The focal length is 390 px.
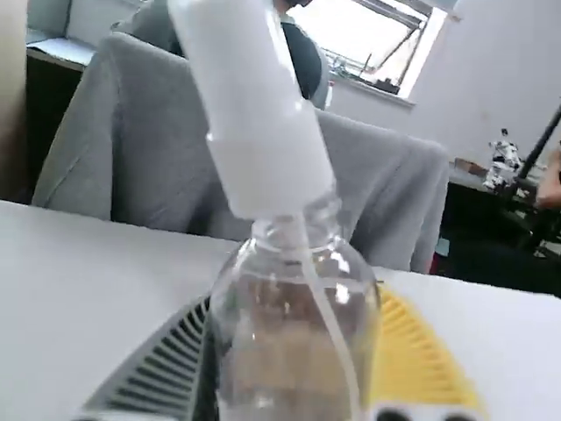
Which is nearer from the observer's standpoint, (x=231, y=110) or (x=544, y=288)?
(x=231, y=110)

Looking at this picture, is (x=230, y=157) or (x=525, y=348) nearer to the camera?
(x=230, y=157)

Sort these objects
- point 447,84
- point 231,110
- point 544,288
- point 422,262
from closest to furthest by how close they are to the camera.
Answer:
point 231,110, point 422,262, point 544,288, point 447,84

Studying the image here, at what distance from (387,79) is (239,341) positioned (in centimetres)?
275.6

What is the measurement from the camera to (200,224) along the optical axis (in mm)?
531

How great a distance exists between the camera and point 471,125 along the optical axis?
2.825 meters

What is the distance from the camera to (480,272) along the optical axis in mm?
1638

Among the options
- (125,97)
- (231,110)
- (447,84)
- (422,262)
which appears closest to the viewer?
(231,110)

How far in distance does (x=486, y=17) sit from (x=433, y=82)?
19.36 inches

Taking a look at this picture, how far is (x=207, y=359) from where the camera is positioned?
0.138m

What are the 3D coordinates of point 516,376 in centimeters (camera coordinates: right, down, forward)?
(25.8, 18.2, 43.5)

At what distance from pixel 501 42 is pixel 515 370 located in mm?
2790

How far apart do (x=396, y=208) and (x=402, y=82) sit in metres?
2.320

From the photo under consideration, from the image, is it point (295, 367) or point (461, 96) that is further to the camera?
point (461, 96)

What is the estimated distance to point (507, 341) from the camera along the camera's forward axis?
0.500m

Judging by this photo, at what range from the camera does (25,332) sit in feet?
1.007

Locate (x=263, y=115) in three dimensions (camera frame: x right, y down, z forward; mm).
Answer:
(-5, -27, 113)

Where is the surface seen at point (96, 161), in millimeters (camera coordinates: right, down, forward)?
(-216, -57, 465)

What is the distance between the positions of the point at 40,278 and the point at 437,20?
2.791 metres

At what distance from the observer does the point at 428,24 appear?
8.315 feet

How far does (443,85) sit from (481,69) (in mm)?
268

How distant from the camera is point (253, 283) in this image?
0.455 feet

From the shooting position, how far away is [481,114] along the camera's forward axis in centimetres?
280.1
